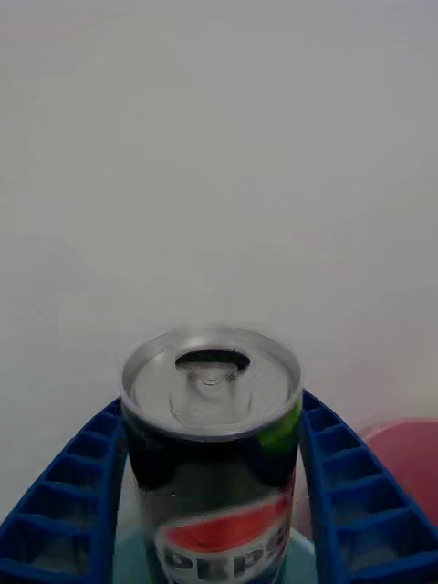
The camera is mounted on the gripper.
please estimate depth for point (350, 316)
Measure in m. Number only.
0.250

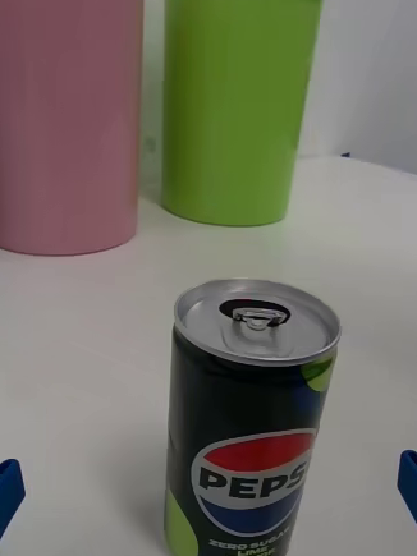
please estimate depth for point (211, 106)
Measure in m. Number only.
0.507

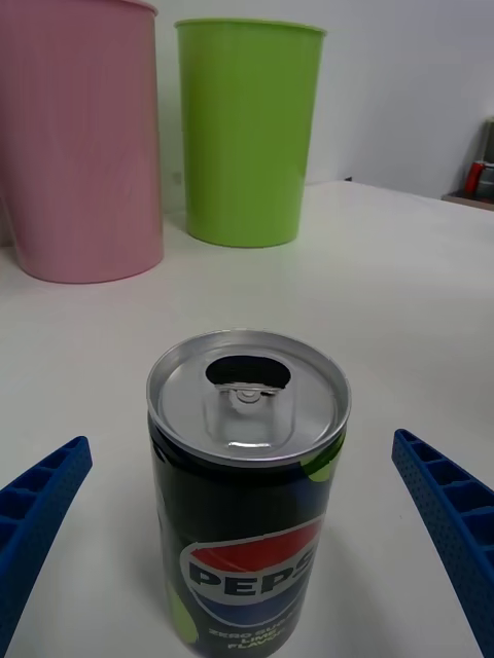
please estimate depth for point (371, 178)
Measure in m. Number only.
0.964

